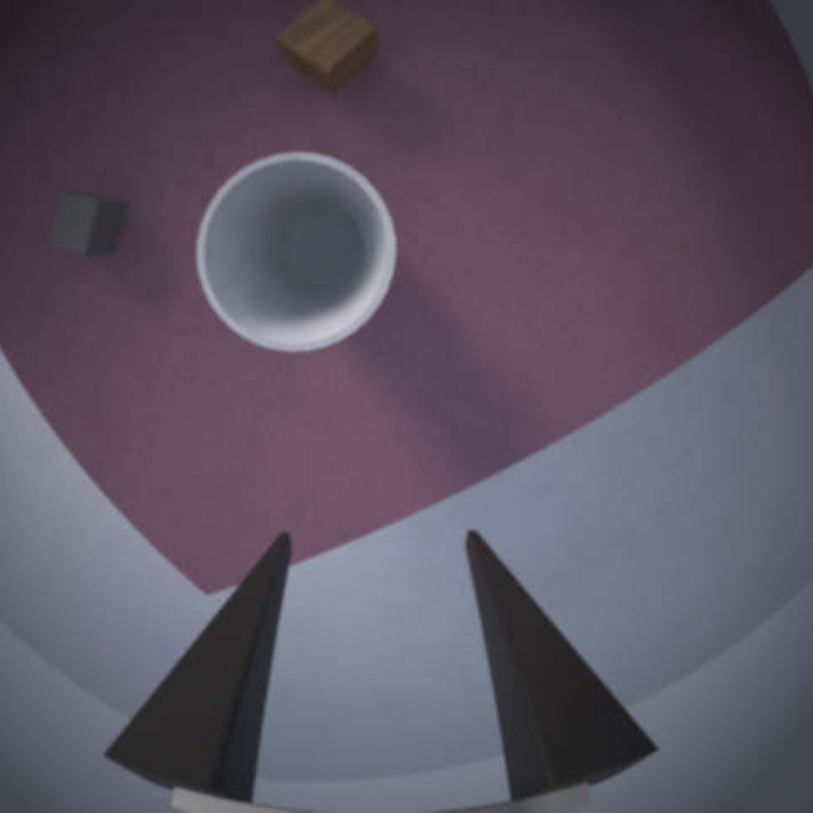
Operator: gripper has to go right for the cube located at (329, 44)? Format: JSON
Robot: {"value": false}
Operator: gripper has to go right for the spot at (353, 87)? Format: JSON
Robot: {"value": false}
Operator: gripper has to go right for the cup located at (295, 251)? Format: JSON
Robot: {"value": false}
Operator: gripper has to go right for the spot at (102, 444)? Format: JSON
Robot: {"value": false}
Operator: gripper has to go right for the spot at (39, 151)? Format: JSON
Robot: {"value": false}
